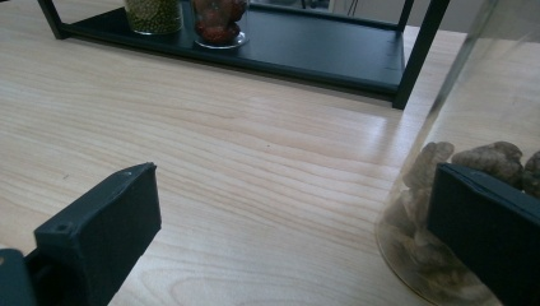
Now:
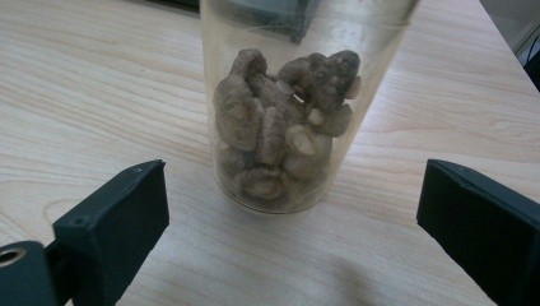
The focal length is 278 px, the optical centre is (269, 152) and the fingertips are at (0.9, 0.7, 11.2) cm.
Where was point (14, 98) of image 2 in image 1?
[163, 181]
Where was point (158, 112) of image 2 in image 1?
[302, 193]
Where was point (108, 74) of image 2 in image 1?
[238, 151]
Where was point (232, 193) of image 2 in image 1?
[418, 289]
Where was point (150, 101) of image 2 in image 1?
[289, 180]
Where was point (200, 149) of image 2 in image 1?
[361, 235]
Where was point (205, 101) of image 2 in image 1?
[343, 178]
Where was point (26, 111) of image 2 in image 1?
[177, 195]
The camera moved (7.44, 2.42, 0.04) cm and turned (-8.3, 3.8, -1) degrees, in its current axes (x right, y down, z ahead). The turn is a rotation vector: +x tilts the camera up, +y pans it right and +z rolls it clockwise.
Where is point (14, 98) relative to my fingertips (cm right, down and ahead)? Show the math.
Match in image 1: (163, 181)
Lens distortion: small
With the camera's turn undone = (163, 181) rotated by (8.3, -3.8, 1) degrees = (142, 139)
Shift in x = 142 - 14 = 128 px
Pixels from centre = 142 - 269 = -127 px
Depth = (focal length × move right - pixels from centre × move ahead) / shift = (278 × 7.44 - (-127) × 0.04) / 128 = (2068.32 - (-5.08)) / 128 = 2073.4 / 128 = 16.2 cm
Right of the camera ≈ -15.0 cm
Down from the camera ≈ -3.2 cm
From the fingertips = (right, down, depth) - fingertips = (-15.0, -3.2, 16.2) - (0.9, 0.7, 11.2) = (-15.9, -3.9, 5.0) cm
Between the fingers? no
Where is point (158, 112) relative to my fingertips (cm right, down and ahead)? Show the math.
Match in image 1: (302, 193)
Lens distortion: small
With the camera's turn undone = (302, 193) rotated by (8.3, -3.8, 1) degrees = (283, 153)
Shift in x = 283 - 158 = 125 px
Pixels from centre = 283 - 269 = 14 px
Depth = (focal length × move right - pixels from centre × move ahead) / shift = (278 × 7.44 - 14 × 0.04) / 125 = (2068.32 - 0.56) / 125 = 2067.76 / 125 = 16.5 cm
Right of the camera = (x - centre x) × depth / focal length = (158 - 269) × 16.5 / 278 = -6.6 cm
Down from the camera = (y - centre y) × depth / focal length = (112 - 152) × 16.5 / 278 = -2.4 cm
From the fingertips = (right, down, depth) - fingertips = (-6.6, -2.4, 16.5) - (0.9, 0.7, 11.2) = (-7.5, -3.1, 5.3) cm
Between the fingers? no
